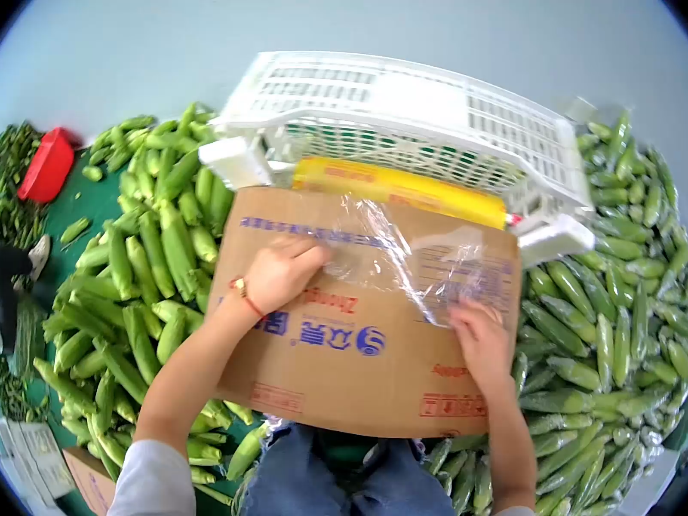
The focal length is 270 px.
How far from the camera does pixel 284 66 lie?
0.309 metres

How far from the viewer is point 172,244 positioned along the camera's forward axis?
0.548m

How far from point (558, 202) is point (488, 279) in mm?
173

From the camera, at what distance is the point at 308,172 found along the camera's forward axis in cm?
46.3

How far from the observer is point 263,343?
34.2 centimetres

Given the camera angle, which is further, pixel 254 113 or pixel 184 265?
pixel 184 265

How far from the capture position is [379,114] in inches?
10.68

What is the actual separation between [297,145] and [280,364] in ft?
1.437

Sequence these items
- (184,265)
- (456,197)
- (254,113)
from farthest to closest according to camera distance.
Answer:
(184,265), (456,197), (254,113)

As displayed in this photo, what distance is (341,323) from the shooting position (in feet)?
1.154

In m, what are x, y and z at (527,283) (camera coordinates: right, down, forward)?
(0.515, 0.071, 0.612)

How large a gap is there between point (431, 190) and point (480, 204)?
9.9 centimetres

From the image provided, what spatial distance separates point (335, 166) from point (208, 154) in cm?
24.3

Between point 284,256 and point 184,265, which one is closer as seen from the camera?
point 284,256

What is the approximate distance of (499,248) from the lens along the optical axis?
0.383 metres

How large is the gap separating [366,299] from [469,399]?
22.4 centimetres

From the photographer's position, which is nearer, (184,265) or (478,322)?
(478,322)

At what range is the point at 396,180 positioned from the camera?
47.1cm

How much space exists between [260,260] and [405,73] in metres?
0.323

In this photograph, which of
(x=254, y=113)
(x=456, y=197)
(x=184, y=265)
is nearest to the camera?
(x=254, y=113)

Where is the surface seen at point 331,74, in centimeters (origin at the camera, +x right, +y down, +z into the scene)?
(-1.8, -25.2, 30.1)

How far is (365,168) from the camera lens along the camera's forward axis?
1.595 feet

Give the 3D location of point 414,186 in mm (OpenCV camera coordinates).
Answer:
(128, -131, 462)
